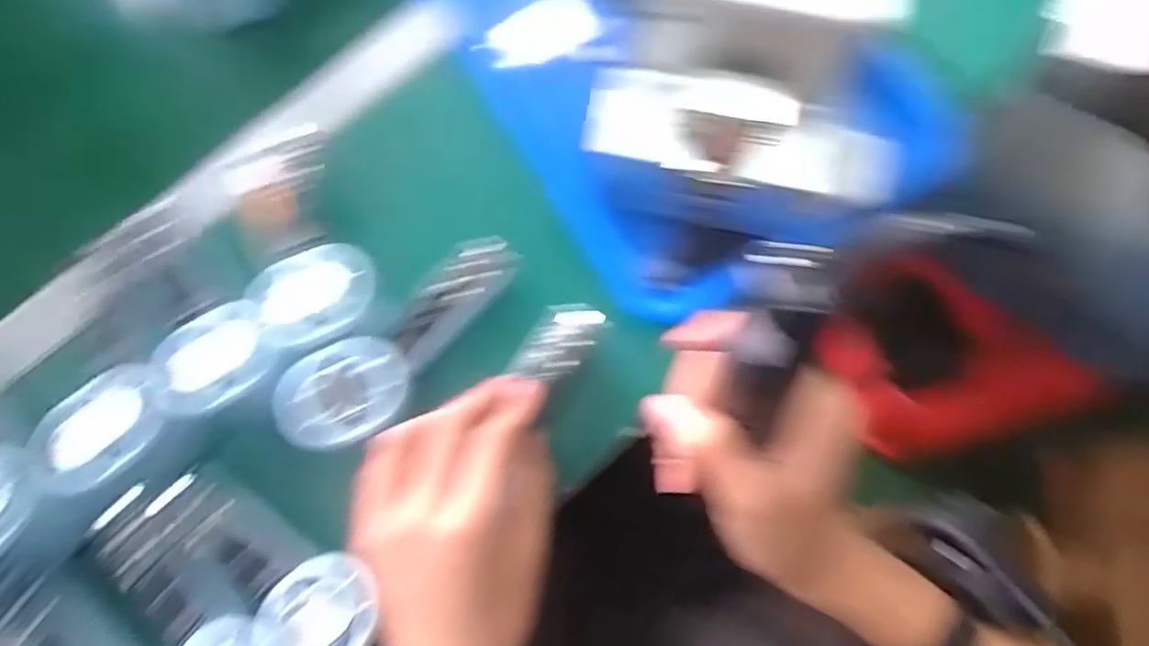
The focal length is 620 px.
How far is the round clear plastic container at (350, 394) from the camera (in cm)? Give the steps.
Edges: (273, 393), (410, 393)
Real span ≈ 8.1 cm
Apparent span = 410 - 273 = 137 px
Depth = focal length · real span / apparent span = 620 · 8.1 / 137 = 36.7 cm
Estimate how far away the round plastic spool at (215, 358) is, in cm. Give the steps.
Edges: (162, 407), (278, 348)
Real span ≈ 7.6 cm
Apparent span = √((278 - 162)² + (407 - 348)²) = 130 px
Depth = focal length · real span / apparent span = 620 · 7.6 / 130 = 36.2 cm
